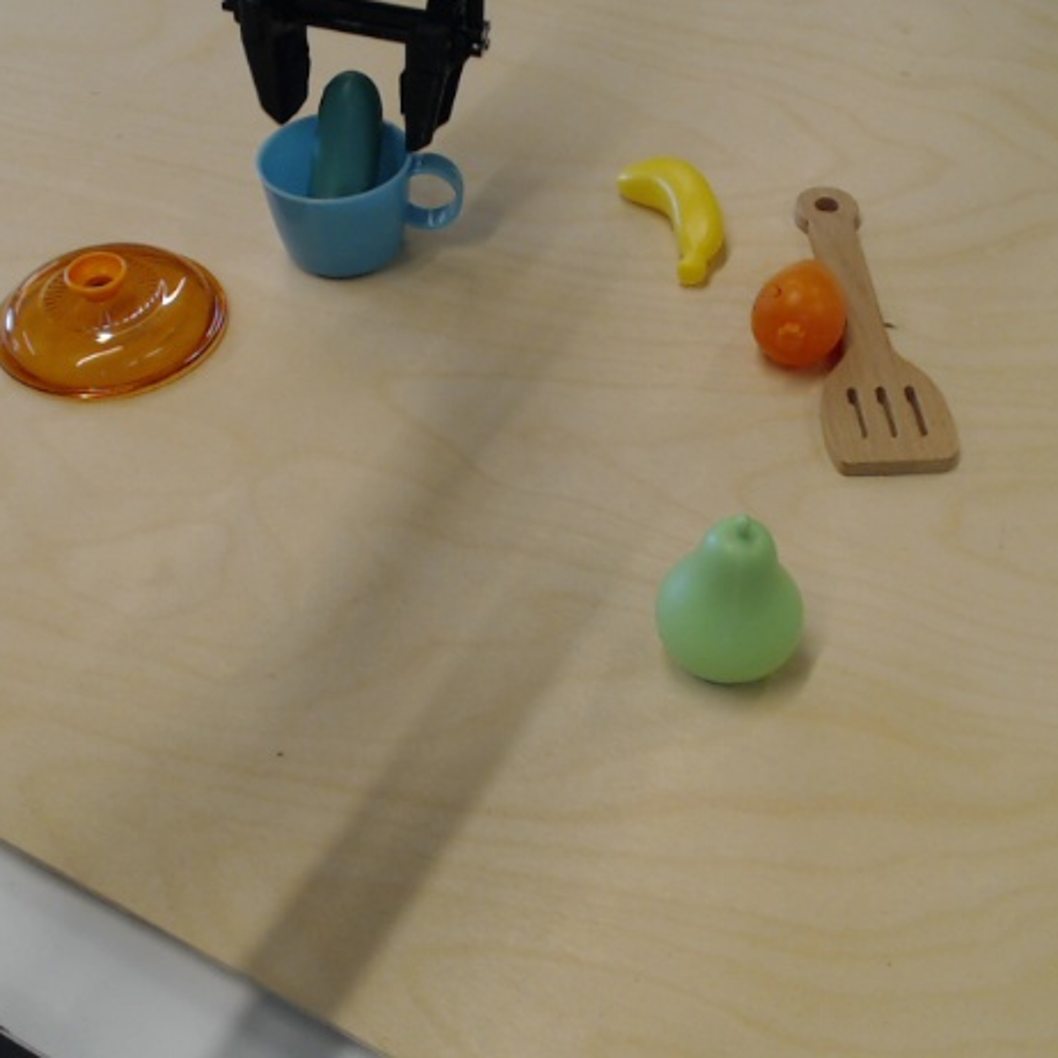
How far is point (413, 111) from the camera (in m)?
0.506
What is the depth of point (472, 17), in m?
0.485
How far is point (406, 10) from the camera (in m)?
0.496
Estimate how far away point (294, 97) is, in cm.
53.6
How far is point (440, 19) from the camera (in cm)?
48.4
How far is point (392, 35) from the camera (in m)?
0.498
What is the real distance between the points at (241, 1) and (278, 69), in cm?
2.8
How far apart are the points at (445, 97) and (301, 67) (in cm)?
5.9
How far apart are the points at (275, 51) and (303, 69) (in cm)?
2.8
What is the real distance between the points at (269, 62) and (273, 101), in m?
0.016
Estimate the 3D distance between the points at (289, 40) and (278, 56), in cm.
1.2
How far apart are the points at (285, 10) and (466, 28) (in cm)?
6.9
